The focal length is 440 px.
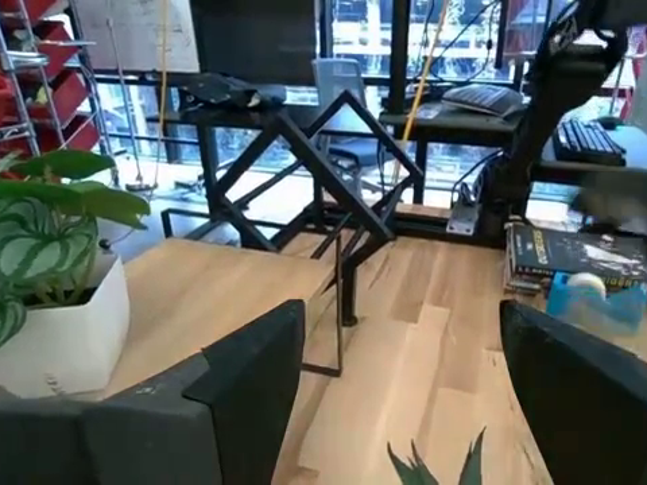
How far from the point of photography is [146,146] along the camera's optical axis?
141.60 inches

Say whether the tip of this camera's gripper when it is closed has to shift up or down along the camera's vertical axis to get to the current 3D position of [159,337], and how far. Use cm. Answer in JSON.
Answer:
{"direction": "down", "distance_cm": 5.2}

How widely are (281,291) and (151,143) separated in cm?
353.2

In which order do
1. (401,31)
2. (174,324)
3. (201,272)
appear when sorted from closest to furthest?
1. (174,324)
2. (201,272)
3. (401,31)

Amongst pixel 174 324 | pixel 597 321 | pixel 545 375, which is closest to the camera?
pixel 545 375

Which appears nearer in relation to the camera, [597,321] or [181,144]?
[597,321]

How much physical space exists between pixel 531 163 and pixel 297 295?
48.5 cm

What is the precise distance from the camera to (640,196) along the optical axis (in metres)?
0.244

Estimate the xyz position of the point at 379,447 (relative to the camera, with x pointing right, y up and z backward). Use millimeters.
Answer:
(56, -203, -424)

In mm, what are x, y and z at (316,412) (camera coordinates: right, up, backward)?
(-7, -184, -472)

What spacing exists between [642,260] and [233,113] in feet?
8.304

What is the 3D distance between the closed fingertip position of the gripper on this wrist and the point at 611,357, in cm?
4.8

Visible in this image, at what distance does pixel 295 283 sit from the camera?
411 millimetres

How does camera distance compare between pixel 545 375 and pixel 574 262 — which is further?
pixel 574 262

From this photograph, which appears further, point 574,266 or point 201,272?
point 574,266

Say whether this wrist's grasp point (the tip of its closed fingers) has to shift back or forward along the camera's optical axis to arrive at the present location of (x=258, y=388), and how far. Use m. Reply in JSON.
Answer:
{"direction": "back", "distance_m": 0.041}

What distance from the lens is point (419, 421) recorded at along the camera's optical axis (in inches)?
17.62

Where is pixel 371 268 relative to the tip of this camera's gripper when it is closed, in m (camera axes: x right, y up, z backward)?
(0.062, -0.024, -0.634)

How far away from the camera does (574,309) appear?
0.586 metres

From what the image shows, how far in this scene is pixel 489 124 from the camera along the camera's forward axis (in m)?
1.099

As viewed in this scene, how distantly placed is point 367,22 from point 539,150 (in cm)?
296.9

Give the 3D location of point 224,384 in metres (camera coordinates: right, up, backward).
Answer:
(-0.015, -0.021, -0.066)

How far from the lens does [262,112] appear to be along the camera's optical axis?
2795mm

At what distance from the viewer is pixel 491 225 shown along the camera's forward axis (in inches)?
30.69

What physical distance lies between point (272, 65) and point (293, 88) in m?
0.212

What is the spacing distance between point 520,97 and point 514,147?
578 mm

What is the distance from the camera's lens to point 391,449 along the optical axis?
0.421 metres
